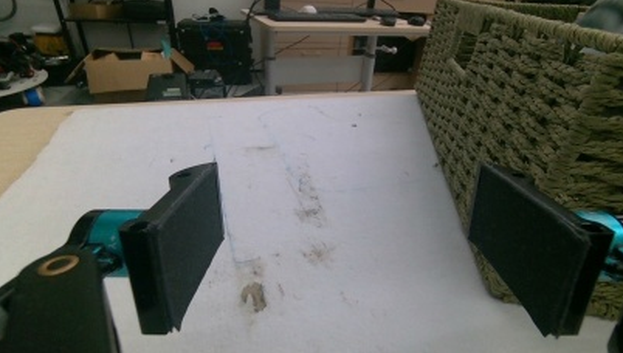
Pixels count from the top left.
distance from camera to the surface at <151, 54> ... 2.255 m
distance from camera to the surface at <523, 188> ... 0.083 m
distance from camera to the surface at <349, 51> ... 2.397 m
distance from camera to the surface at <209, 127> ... 0.327 m
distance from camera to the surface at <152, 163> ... 0.265 m
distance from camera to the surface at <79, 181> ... 0.238 m
